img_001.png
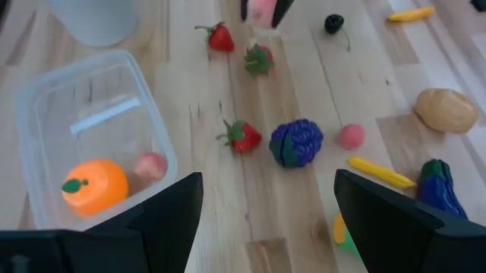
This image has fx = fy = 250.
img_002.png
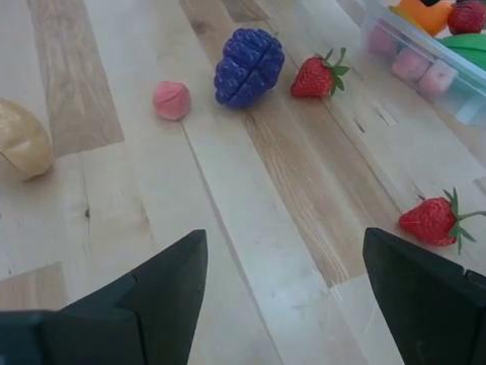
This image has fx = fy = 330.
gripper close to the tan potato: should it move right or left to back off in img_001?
left

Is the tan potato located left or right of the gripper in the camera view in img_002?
left

